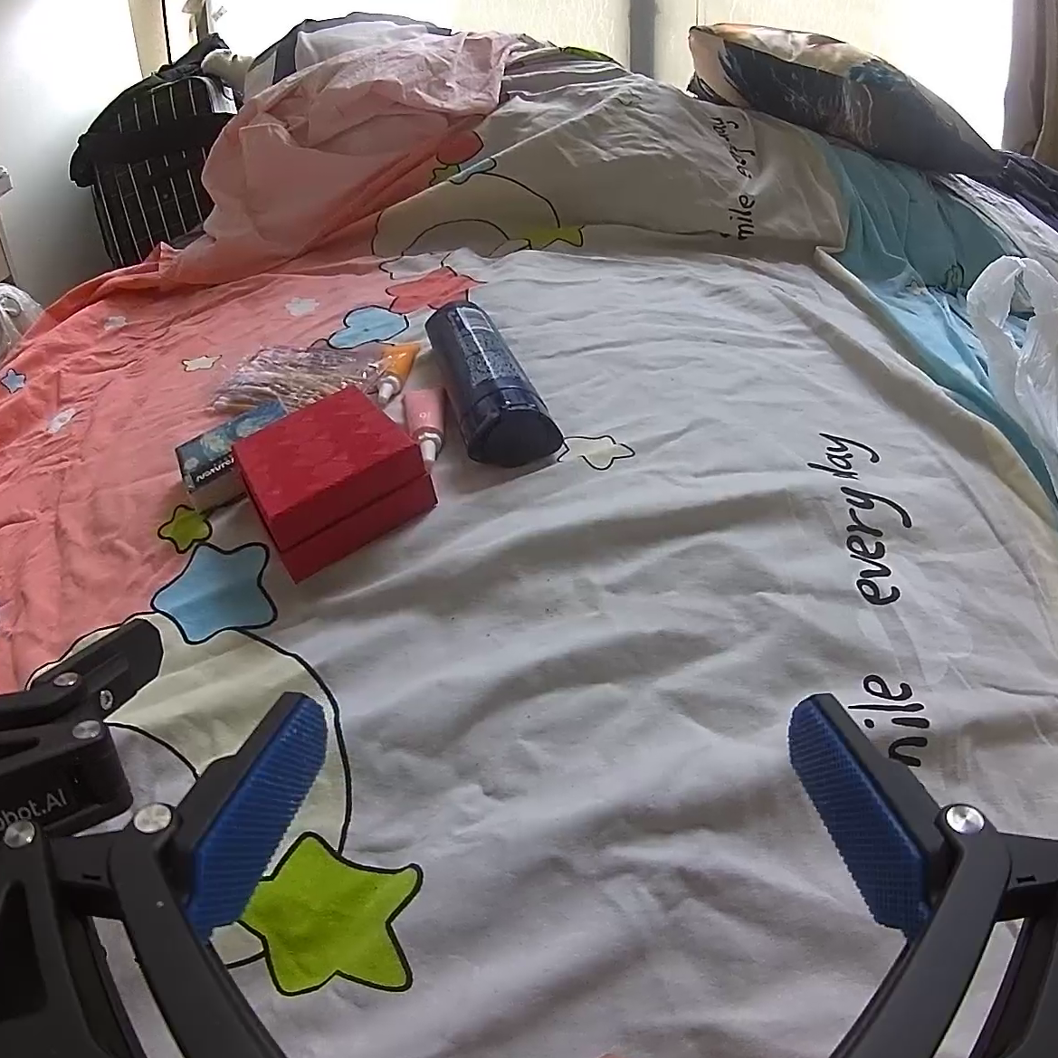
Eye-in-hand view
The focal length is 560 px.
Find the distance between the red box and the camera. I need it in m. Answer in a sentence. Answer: From the viewpoint of this photo, the red box is 0.197 m away.
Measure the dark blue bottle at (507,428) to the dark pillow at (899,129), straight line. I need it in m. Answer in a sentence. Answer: The 3D distance between the dark blue bottle at (507,428) and the dark pillow at (899,129) comes to 0.622 m.
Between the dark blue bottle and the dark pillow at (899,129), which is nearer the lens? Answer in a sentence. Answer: For the dark pillow at (899,129) versus the dark blue bottle, closer to the camera is the dark blue bottle.
